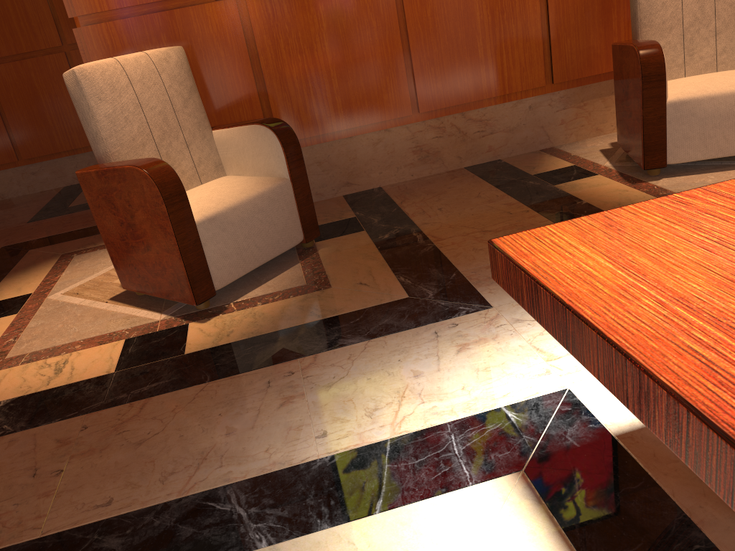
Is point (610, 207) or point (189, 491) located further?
point (610, 207)

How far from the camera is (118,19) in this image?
3.10 m

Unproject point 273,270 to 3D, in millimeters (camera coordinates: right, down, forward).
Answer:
(-403, 89, 2737)

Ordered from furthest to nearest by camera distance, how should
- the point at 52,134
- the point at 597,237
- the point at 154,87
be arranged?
the point at 52,134 → the point at 154,87 → the point at 597,237

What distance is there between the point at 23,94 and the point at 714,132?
4.89m

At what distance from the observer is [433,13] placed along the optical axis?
132 inches

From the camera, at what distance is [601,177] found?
10.2 feet

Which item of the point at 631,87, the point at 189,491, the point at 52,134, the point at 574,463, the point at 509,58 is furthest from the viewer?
the point at 52,134

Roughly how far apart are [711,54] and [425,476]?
2696 mm

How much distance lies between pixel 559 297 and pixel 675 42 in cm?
269

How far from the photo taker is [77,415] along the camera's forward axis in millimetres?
1927

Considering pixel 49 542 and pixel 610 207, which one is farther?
pixel 610 207

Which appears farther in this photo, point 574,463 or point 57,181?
point 57,181

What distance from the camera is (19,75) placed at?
502cm

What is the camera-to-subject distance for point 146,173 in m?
2.26

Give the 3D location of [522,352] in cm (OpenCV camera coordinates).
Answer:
(44, 29, 181)

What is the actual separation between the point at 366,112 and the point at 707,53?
171 centimetres

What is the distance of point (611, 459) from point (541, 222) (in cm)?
147

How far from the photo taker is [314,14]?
3247 mm

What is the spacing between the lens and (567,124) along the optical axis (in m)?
3.76

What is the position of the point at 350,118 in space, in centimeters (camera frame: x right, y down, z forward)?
(-9, -72, 345)

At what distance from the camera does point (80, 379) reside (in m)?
2.14

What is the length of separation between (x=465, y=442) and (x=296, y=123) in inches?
90.6
